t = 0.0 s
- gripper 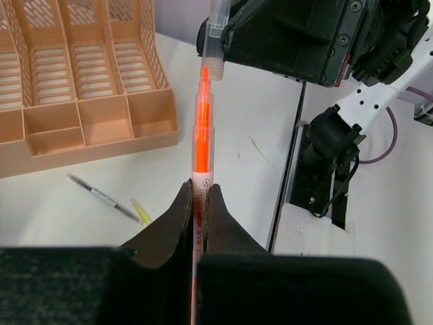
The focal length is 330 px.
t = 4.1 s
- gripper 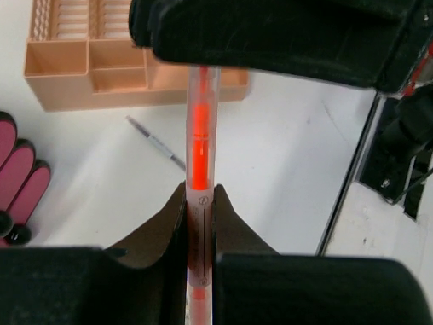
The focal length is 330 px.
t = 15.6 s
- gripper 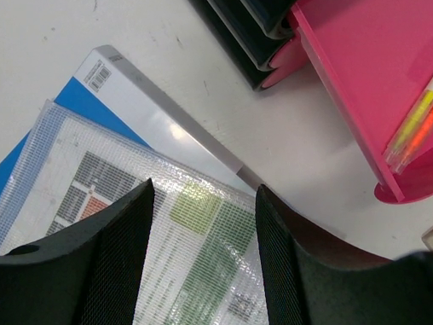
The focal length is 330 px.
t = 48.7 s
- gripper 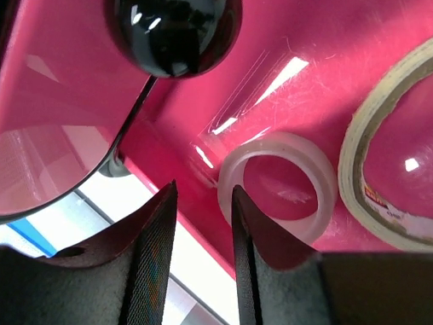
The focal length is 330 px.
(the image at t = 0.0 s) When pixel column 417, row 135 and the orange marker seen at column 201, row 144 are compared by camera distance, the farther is pixel column 417, row 135.
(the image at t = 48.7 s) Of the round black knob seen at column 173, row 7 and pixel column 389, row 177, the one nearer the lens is the round black knob seen at column 173, row 7.
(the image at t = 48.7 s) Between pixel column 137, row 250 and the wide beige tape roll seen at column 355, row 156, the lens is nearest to pixel column 137, row 250.
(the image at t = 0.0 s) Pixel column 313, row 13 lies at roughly 178 mm from the camera.
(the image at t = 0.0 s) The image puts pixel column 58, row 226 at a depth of 510 mm.
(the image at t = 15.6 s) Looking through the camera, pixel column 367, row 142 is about 192 mm away.
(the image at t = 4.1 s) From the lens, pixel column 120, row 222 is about 463 mm away.
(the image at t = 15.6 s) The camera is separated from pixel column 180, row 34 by 342 mm.
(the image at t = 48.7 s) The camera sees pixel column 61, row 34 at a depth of 71 mm.
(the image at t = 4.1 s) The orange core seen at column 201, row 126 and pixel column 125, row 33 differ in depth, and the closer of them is the orange core seen at column 201, row 126.
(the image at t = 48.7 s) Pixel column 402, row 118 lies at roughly 127 mm from the camera.
